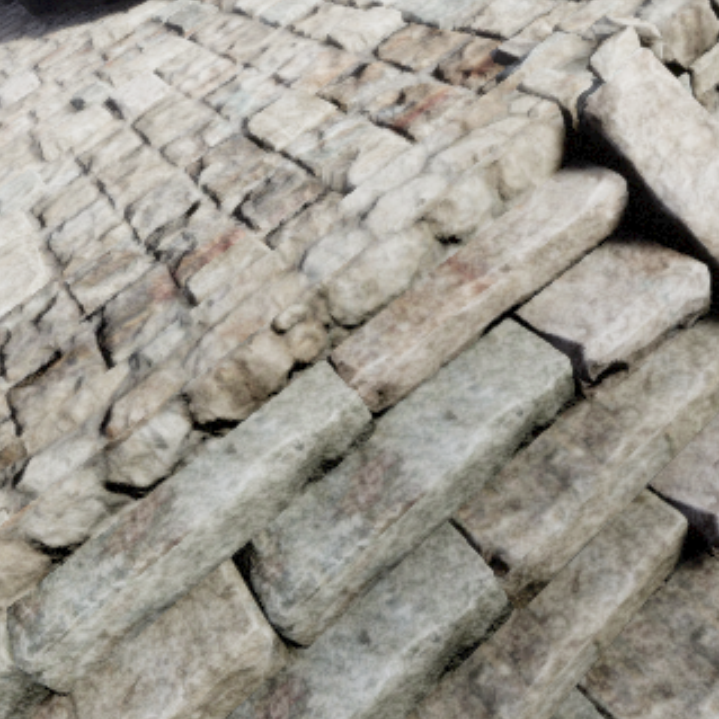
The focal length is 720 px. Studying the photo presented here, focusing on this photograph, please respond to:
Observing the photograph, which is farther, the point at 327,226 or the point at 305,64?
the point at 305,64

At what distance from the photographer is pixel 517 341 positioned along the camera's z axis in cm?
231

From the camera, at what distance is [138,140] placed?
343cm

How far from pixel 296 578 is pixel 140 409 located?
2.03 ft

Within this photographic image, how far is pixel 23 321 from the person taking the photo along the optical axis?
8.90 ft

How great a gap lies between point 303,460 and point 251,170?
4.28ft

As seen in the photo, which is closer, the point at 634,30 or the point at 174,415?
the point at 174,415

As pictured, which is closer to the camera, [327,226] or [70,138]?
[327,226]

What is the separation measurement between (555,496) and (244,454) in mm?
894

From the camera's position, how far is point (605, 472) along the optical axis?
2.22 metres

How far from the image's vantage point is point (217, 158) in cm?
302

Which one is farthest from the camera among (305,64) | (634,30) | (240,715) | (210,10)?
(210,10)

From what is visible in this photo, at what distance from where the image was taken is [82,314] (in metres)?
2.60

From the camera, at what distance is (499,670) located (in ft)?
7.34

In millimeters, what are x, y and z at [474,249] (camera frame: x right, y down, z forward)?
(361, -363, 2294)

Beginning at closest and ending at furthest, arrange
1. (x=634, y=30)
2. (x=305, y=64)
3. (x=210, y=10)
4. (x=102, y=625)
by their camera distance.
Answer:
(x=102, y=625) → (x=634, y=30) → (x=305, y=64) → (x=210, y=10)

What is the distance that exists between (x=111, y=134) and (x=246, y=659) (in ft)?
8.84

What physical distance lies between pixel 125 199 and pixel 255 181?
691mm

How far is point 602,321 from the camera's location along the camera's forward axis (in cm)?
224

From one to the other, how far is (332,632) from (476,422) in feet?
2.32

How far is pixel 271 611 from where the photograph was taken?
205 cm

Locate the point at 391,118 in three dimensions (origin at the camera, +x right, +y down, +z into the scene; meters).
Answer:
(0.12, -0.96, 2.73)

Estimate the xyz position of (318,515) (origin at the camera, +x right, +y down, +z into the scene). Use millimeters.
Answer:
(-124, 421, 2178)
